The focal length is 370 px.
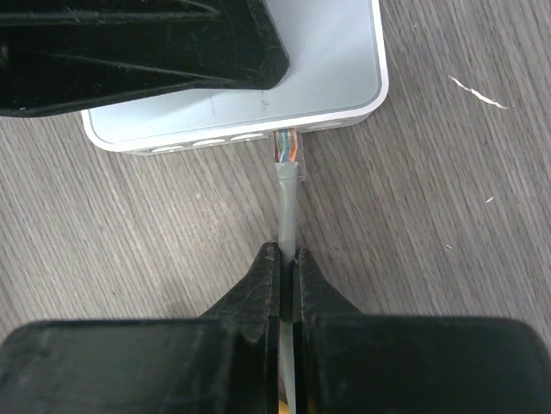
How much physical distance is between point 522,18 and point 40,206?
20.5 cm

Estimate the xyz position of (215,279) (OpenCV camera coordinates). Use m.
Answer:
(-0.024, 0.030, 0.155)

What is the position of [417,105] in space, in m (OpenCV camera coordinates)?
(0.056, -0.040, 0.143)

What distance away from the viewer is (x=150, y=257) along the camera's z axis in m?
0.156

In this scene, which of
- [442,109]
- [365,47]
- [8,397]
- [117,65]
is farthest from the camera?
[442,109]

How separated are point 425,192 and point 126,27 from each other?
11.6 cm

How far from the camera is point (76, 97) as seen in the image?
8.7 centimetres

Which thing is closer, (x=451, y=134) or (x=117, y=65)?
(x=117, y=65)

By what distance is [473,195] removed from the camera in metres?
0.144

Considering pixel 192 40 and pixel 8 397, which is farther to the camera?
pixel 192 40

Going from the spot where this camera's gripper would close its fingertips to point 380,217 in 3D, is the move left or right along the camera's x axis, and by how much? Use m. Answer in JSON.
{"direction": "right", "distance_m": 0.037}

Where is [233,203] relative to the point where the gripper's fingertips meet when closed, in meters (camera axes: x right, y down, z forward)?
(-0.022, -0.021, 0.002)

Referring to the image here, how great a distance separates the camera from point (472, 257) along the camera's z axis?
5.77 inches

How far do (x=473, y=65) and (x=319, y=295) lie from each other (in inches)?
4.42

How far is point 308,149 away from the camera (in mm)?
147

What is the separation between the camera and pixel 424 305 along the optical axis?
15.0 centimetres

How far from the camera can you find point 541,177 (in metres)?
0.142

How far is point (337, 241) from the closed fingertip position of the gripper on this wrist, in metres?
0.021

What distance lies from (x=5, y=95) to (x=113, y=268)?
93 mm

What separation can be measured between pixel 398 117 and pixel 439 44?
0.032m

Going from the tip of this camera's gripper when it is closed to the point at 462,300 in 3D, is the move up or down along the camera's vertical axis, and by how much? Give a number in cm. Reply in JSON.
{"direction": "down", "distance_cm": 1.9}

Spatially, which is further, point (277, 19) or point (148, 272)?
point (148, 272)

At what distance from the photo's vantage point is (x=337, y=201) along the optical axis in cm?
14.8

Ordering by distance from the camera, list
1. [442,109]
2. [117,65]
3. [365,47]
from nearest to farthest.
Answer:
[117,65] < [365,47] < [442,109]

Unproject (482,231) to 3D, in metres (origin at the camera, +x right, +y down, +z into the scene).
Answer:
(0.084, 0.010, 0.145)

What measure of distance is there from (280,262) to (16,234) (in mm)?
116

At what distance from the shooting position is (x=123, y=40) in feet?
0.291
